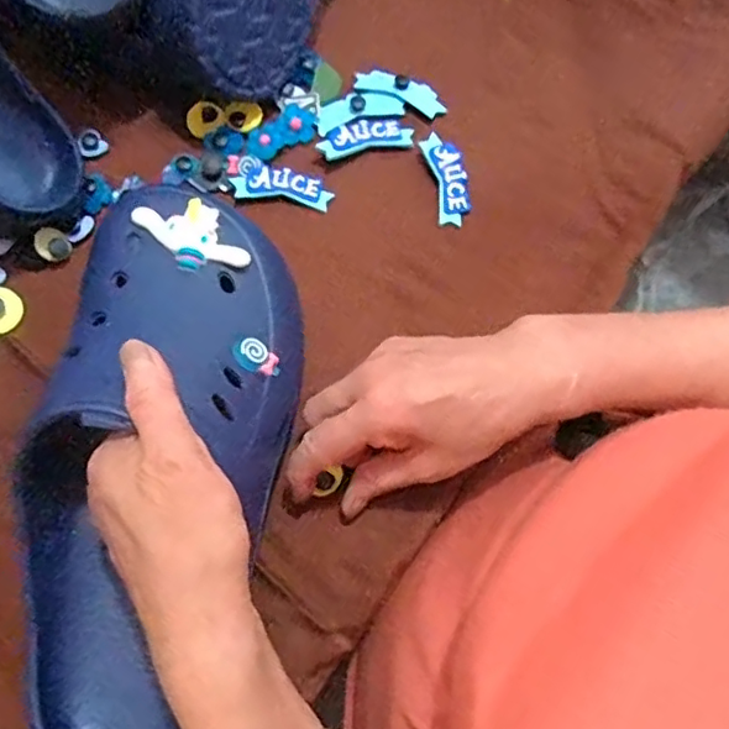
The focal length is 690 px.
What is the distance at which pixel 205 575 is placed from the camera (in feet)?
0.85

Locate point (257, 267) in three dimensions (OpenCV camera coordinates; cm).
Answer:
(-5.7, -5.2, 37.1)

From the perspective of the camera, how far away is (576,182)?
43.7 cm

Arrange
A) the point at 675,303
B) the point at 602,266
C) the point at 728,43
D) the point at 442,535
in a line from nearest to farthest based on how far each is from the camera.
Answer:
the point at 442,535 < the point at 602,266 < the point at 728,43 < the point at 675,303

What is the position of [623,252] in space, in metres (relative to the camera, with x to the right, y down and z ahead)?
(0.158, -0.068, 0.424)

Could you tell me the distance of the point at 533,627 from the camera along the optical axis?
0.27m

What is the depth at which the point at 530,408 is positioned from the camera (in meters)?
0.33

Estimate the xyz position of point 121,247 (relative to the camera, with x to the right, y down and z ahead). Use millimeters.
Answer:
(-127, -61, 361)

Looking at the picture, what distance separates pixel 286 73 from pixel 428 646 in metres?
0.36

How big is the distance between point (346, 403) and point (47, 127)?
0.810 ft

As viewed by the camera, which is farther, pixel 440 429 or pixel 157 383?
pixel 440 429

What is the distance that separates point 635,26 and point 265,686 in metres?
0.48

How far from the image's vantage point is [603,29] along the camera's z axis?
19.49 inches

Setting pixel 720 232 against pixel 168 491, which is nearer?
pixel 168 491

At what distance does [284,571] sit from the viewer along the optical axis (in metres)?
0.36

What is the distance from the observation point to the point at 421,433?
0.32 meters

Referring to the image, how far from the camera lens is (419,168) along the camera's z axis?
44.6 cm

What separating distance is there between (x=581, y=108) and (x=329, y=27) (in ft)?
0.58

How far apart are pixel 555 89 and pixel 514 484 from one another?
273mm

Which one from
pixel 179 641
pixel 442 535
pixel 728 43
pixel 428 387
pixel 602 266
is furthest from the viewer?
pixel 728 43

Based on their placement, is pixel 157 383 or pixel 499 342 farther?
pixel 499 342

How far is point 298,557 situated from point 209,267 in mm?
158

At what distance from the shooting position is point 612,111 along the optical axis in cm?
46.4
